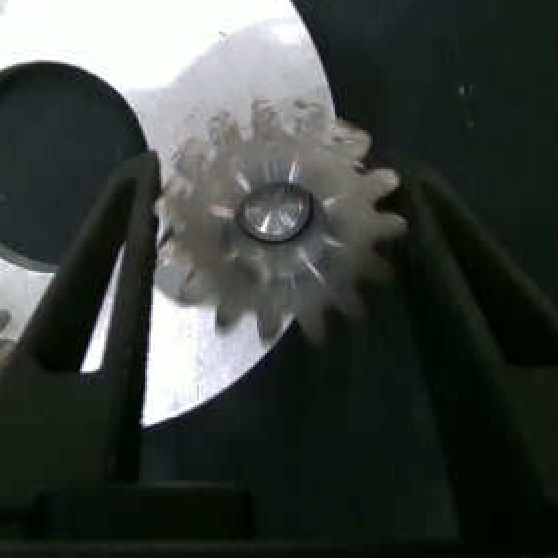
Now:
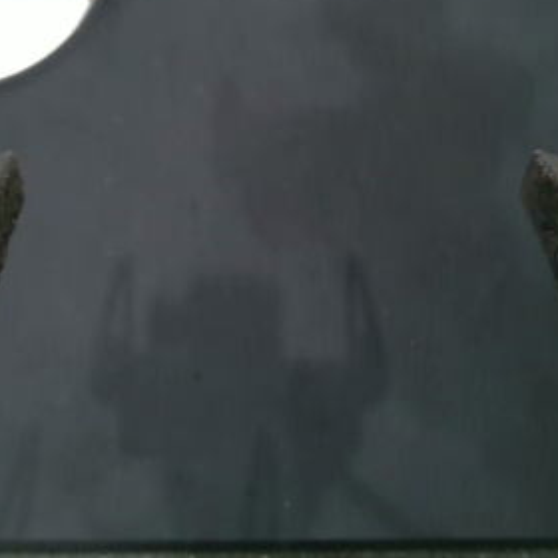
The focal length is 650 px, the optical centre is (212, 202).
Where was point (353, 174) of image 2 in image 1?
out of view
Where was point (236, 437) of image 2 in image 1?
out of view
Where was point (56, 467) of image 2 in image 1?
out of view
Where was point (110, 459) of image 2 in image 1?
out of view
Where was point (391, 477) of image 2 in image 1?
out of view
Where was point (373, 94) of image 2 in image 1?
out of view
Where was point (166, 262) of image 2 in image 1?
out of view
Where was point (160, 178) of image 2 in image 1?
out of view
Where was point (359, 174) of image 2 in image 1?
out of view
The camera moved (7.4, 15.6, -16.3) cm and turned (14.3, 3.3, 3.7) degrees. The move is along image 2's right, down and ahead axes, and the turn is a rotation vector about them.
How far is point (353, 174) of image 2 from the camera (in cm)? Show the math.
In image 1: out of view, so can't triangulate
Depth ≈ 30.2 cm
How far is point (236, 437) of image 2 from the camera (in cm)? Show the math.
In image 1: out of view, so can't triangulate
Depth ≈ 29.0 cm
